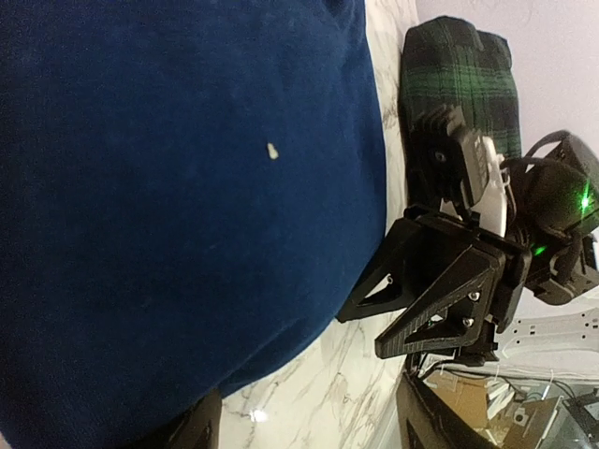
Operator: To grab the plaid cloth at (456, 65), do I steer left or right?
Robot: Right
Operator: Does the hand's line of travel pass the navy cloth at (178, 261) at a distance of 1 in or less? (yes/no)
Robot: No
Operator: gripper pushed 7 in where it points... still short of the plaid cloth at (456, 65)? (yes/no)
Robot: Yes
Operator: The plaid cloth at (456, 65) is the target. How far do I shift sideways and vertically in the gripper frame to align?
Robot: 6.6 in to the right, 5.3 in up
